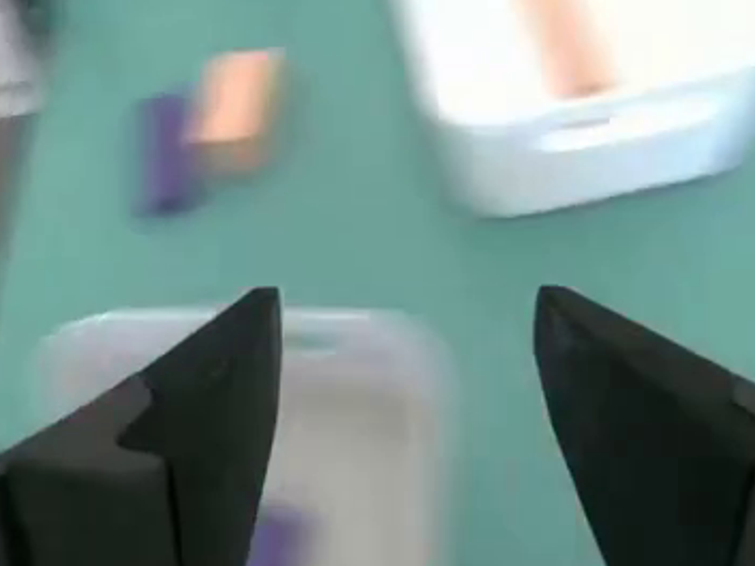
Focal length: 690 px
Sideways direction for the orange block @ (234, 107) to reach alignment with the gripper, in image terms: right.
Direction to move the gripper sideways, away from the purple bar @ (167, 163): right.
